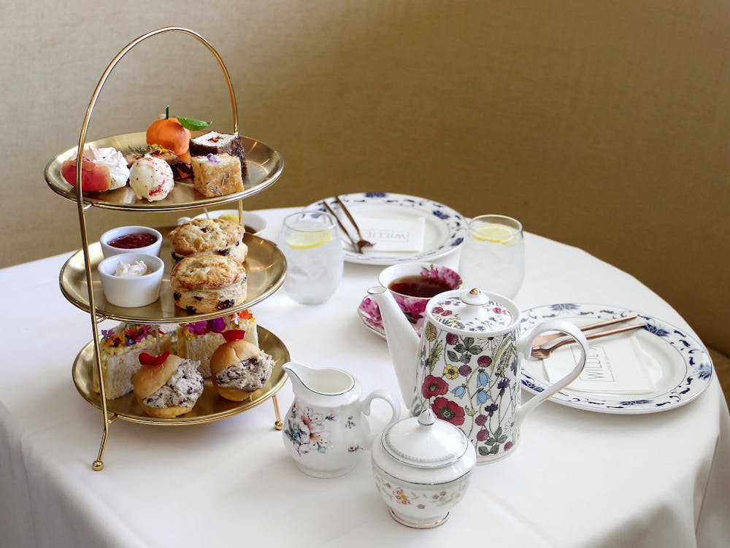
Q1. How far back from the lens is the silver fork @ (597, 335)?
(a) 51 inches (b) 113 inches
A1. (a) 51 inches

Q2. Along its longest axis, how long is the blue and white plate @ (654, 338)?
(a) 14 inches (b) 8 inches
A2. (b) 8 inches

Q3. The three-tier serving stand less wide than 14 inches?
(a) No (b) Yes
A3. (b) Yes

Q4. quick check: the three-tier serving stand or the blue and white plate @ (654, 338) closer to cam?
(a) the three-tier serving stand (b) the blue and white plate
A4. (a) the three-tier serving stand

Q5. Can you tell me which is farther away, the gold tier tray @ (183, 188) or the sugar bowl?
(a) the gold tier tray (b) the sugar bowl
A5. (a) the gold tier tray

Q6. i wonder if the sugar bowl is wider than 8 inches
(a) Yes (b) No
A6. (b) No

